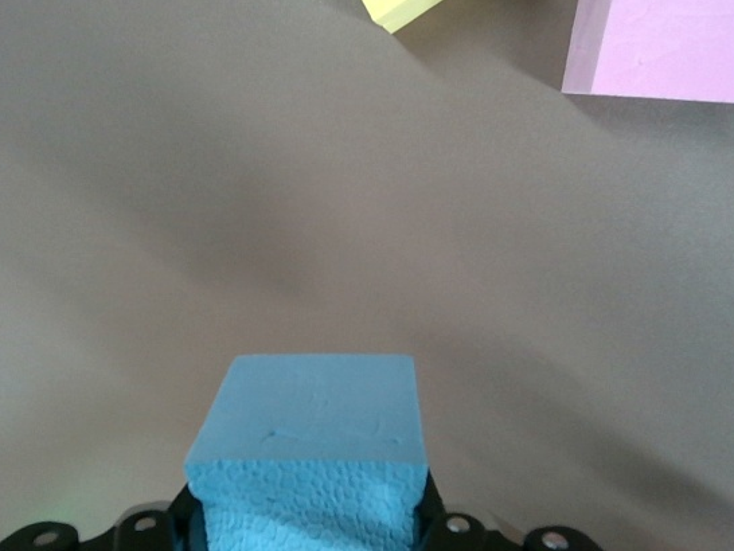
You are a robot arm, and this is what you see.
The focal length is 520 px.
What depth does the camera see point (480, 67) at (inches)? Format: JSON
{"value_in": 10.6}
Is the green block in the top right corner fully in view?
That block is pink, not green, and it's cut off.
Distance of point (602, 432) from the lens (inches)? Format: JSON
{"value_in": 12.9}
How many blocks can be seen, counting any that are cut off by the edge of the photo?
There are three blocks in view.
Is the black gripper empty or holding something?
Holding something
What's the depth to point (159, 165) (inches)? Format: JSON
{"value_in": 12.3}
Work out how far the blue block at (312, 476) is from the camera's viewpoint. (Unit: inches) Format: JSON
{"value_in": 4.7}
